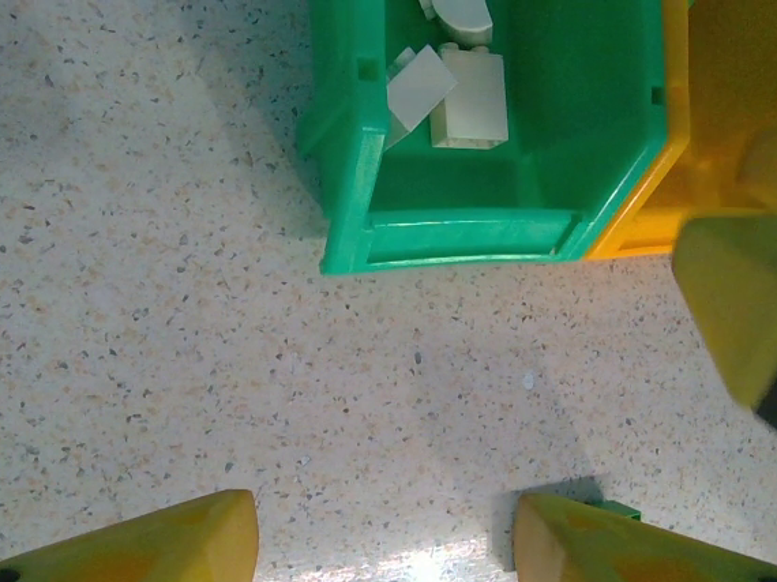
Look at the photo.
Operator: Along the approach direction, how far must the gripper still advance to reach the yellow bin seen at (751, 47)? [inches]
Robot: 9.6 inches
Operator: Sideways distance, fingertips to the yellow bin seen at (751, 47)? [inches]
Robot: 7.4 inches to the right
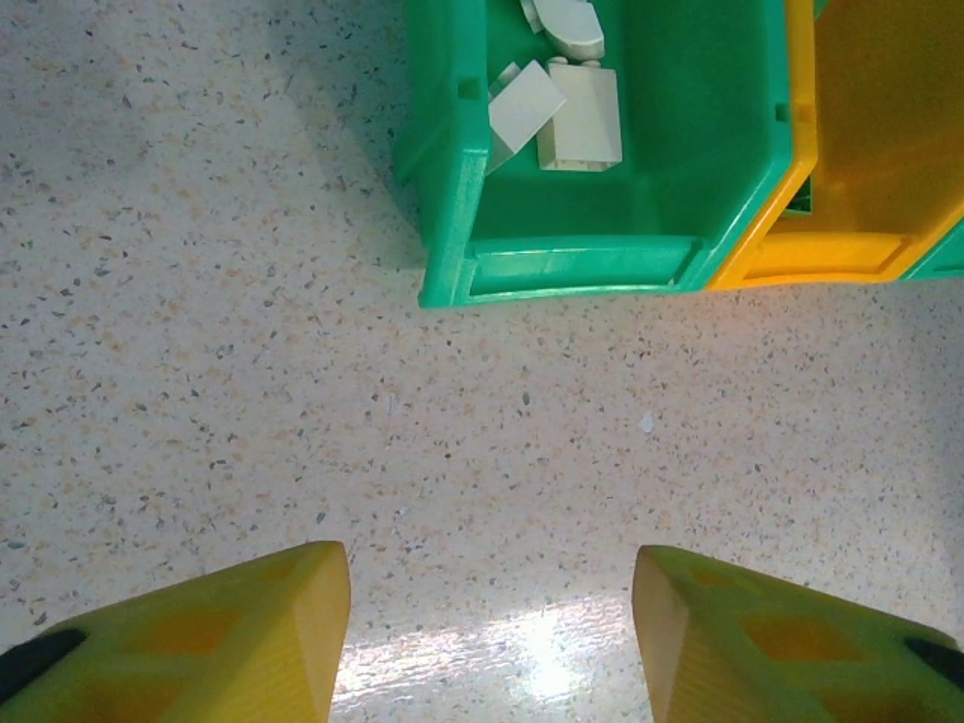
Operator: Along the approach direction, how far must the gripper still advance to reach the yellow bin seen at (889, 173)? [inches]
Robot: 8.9 inches
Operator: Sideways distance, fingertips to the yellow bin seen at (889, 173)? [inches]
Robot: 7.5 inches to the right
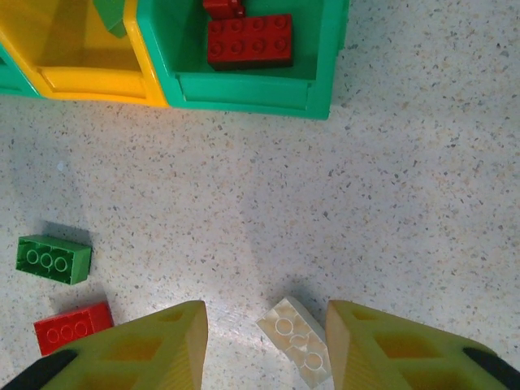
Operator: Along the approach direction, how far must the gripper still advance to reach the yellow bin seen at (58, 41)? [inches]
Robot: 8.8 inches
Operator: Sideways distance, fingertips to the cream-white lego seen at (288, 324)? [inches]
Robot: 0.7 inches to the right
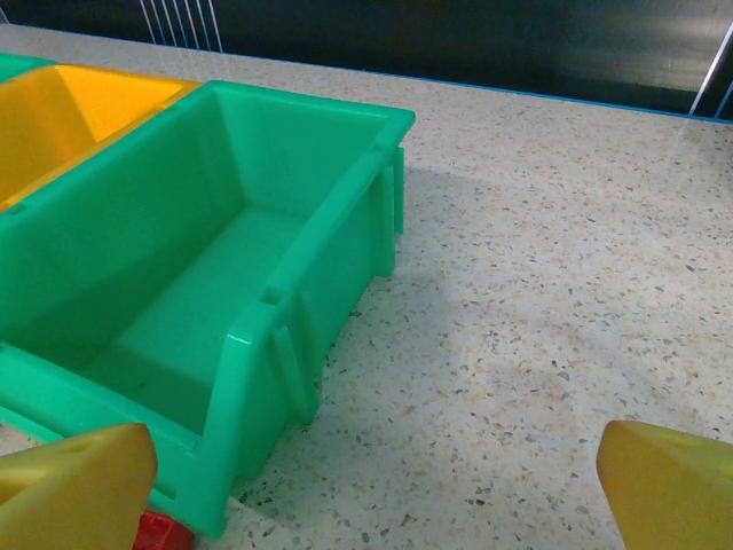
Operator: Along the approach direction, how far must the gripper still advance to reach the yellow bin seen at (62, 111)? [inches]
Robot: 9.1 inches
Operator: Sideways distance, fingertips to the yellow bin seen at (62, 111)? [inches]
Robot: 7.8 inches to the left
